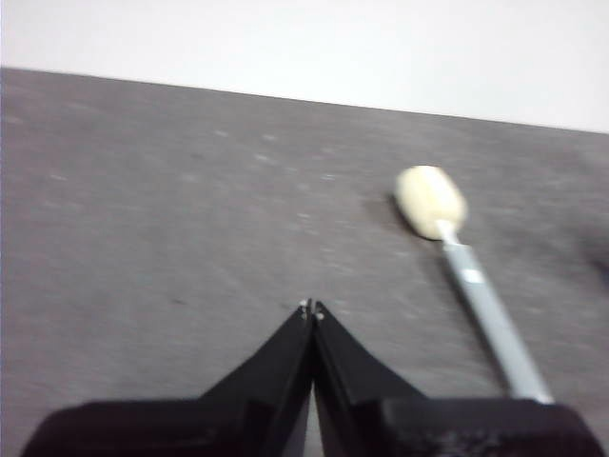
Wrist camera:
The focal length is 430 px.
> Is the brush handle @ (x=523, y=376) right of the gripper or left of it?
right
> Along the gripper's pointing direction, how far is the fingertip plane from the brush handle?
11.1 cm
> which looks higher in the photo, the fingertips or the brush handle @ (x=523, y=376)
the fingertips
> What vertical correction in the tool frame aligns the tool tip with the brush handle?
down: 11.3 cm
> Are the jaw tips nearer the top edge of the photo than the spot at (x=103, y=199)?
no
